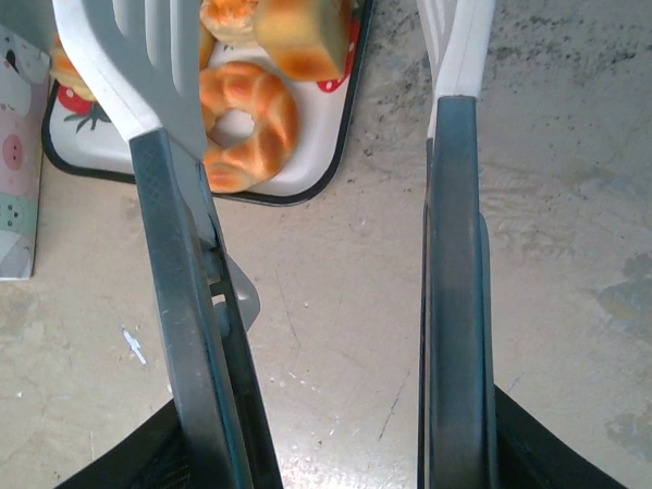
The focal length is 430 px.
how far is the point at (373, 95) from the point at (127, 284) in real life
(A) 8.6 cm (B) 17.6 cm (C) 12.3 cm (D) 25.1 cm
(D) 25.1 cm
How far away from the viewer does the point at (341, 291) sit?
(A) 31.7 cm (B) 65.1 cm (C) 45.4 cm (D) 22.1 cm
(A) 31.7 cm
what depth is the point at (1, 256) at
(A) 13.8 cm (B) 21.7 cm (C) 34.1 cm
(C) 34.1 cm
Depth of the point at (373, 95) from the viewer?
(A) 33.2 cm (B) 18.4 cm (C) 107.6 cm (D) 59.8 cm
(A) 33.2 cm
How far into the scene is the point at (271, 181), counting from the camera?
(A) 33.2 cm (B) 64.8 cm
(A) 33.2 cm
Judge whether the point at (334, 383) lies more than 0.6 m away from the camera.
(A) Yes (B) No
(B) No
